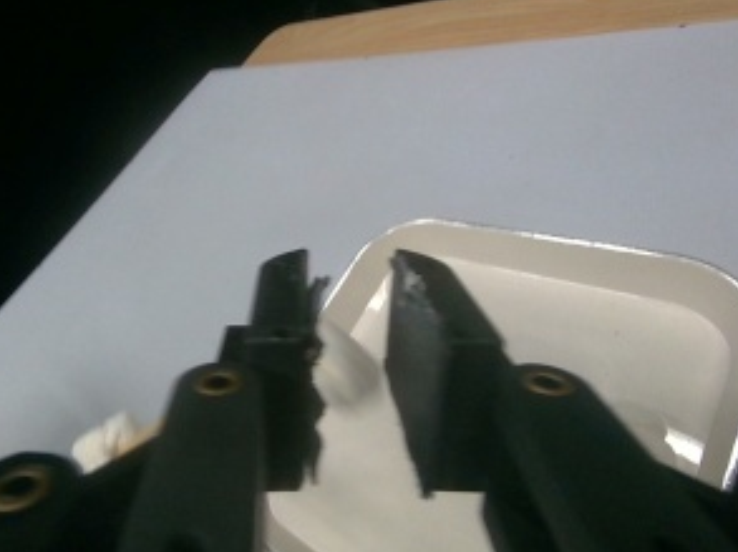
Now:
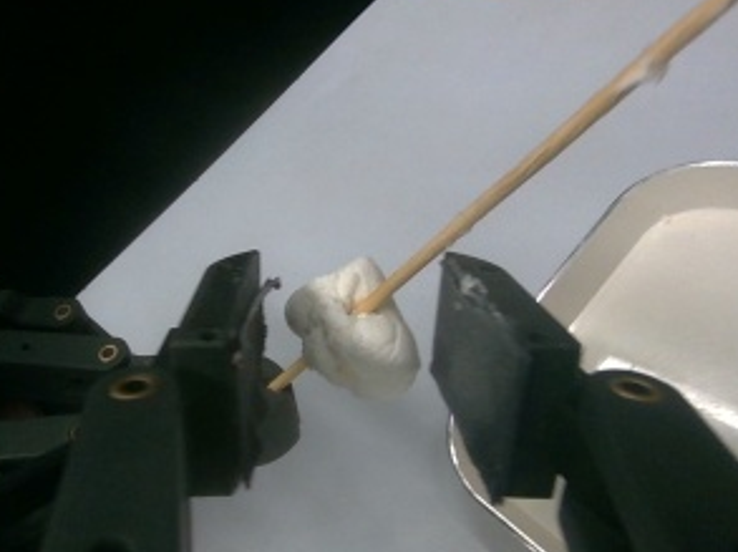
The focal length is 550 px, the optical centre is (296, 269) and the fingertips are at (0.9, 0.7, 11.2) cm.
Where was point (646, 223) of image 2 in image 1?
[379, 276]
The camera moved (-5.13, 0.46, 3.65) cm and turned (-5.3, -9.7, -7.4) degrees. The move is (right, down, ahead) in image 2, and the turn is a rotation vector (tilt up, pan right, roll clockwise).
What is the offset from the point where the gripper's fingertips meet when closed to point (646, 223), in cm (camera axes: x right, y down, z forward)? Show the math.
Match in image 1: (379, 276)
Lens distortion: small
Corrected for the turn = (379, 276) rotated by (5.3, 9.7, 7.4) degrees = (479, 242)
Shift in x = 479 - 646 = -167 px
Pixels from centre = 479 - 296 = 183 px
Depth = (focal length × move right - pixels from centre × move ahead) / shift = (550 × (-5.13) - 183 × 3.65) / (-167) = (-2821.5 - 667.95) / (-167) = -3489.45 / (-167) = 20.9 cm
Right of the camera = (x - centre x) × depth / focal length = (646 - 296) × 20.9 / 550 = 13.3 cm
Down from the camera = (y - centre y) × depth / focal length = (223 - 269) × 20.9 / 550 = -1.7 cm
From the fingertips = (right, down, depth) - fingertips = (13.3, -1.7, 20.9) - (0.9, 0.7, 11.2) = (12.4, -2.4, 9.7) cm
If I closed now, would that point be between the fingertips? no
